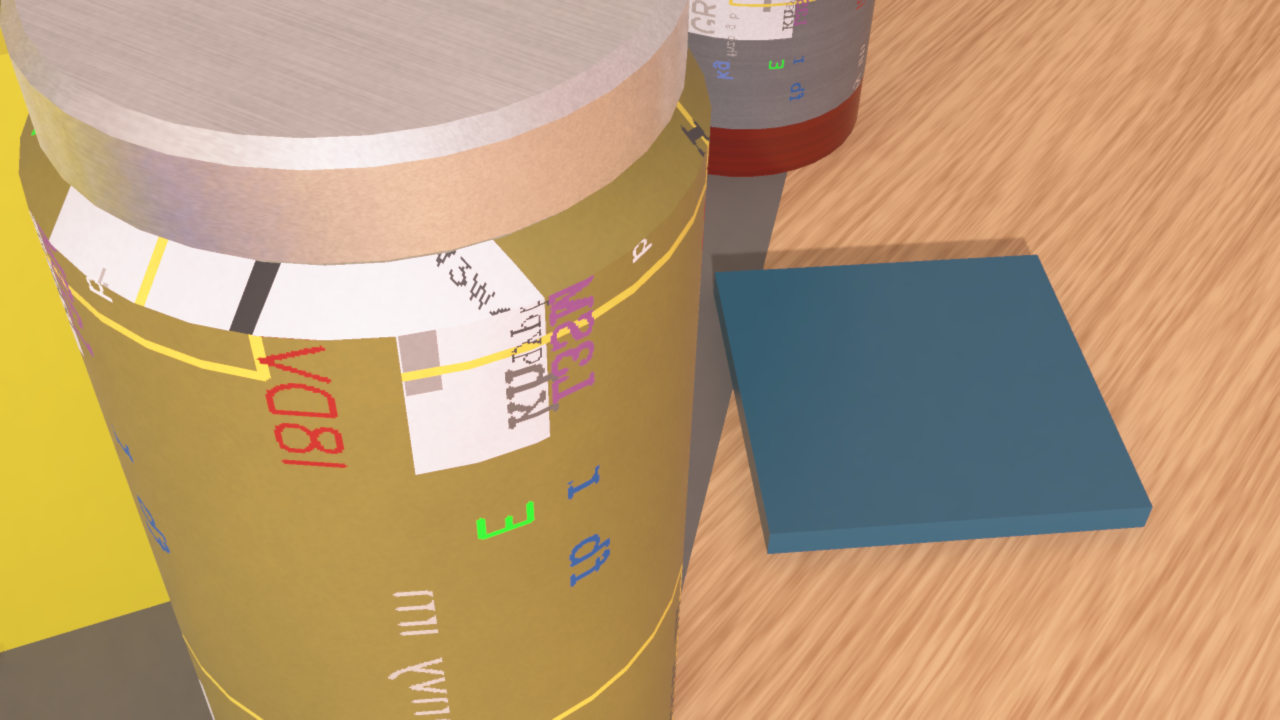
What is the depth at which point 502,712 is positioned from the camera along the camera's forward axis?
7.46 inches

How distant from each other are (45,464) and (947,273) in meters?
0.199

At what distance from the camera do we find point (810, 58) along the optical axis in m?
0.348

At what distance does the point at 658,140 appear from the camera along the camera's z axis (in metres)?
0.154

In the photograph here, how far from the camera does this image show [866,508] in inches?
11.14

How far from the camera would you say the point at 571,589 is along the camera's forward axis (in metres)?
0.179

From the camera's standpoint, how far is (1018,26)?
0.423 m

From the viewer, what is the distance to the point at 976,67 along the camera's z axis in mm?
407

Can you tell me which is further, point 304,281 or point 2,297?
point 2,297

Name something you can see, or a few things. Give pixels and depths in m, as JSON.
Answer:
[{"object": "tile", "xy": [919, 406], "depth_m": 0.303}]

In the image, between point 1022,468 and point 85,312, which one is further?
point 1022,468

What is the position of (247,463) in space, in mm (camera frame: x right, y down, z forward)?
(-42, 11, 153)

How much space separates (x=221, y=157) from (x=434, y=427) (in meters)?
0.036

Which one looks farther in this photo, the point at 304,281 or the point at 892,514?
the point at 892,514

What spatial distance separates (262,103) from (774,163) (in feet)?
0.811

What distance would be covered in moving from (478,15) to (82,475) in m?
0.138

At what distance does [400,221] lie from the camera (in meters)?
0.133

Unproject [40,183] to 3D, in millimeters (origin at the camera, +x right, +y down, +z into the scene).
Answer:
(-63, -19, 151)
